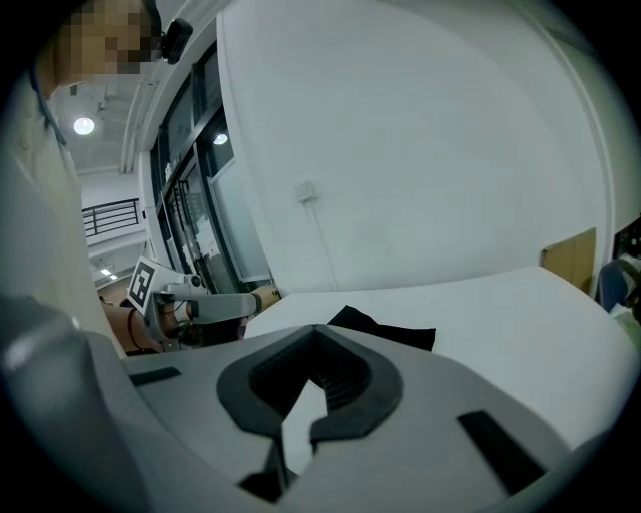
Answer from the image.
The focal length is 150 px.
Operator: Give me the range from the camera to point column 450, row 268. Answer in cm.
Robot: 51.1
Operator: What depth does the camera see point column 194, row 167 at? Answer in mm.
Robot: 1594
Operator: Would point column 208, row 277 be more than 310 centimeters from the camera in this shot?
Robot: no
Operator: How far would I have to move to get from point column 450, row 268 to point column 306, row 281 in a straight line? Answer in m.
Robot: 0.698
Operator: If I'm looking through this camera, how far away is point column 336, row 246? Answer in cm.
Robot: 71.4
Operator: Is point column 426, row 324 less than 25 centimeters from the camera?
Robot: no
